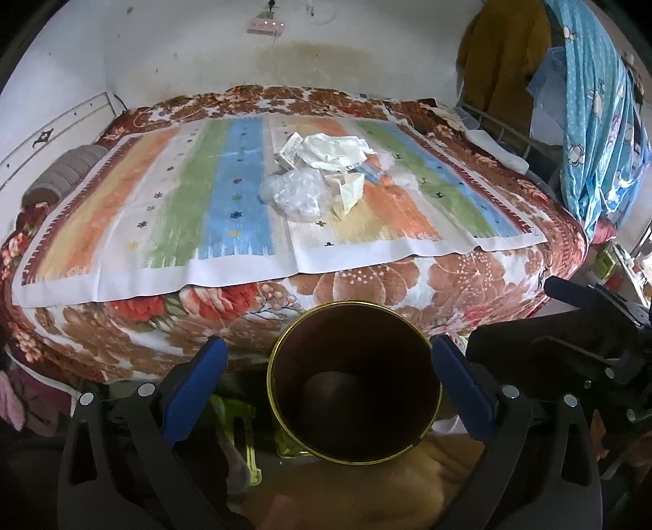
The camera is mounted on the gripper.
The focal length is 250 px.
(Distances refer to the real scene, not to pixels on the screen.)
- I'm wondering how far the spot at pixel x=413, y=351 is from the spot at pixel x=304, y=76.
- 137.4 cm
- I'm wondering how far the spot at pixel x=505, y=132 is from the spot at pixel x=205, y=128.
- 142.0 cm
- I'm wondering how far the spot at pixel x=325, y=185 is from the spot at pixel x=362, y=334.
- 26.7 cm
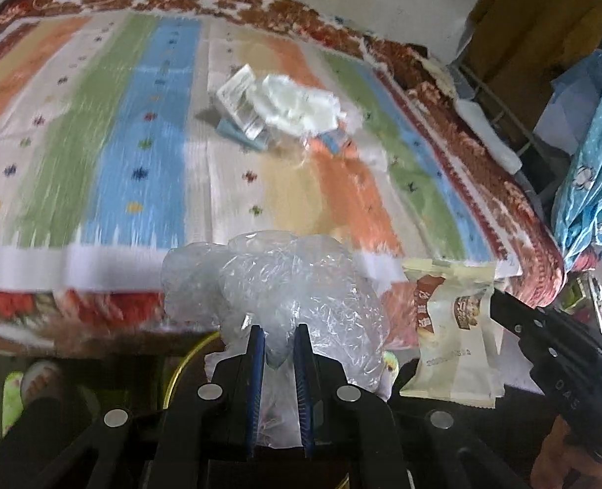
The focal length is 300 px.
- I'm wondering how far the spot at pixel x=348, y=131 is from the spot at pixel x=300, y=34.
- 61.0 cm
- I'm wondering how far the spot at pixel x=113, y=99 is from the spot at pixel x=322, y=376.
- 50.7 cm
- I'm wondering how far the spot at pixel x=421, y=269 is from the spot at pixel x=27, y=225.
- 37.5 cm
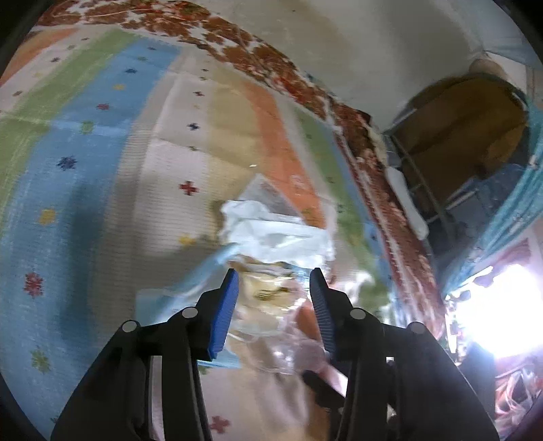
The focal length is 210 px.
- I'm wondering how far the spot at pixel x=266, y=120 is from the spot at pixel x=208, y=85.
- 14.6 cm
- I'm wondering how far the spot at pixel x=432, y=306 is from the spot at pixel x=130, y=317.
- 84.7 cm
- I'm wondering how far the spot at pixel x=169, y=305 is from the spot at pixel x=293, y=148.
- 40.5 cm
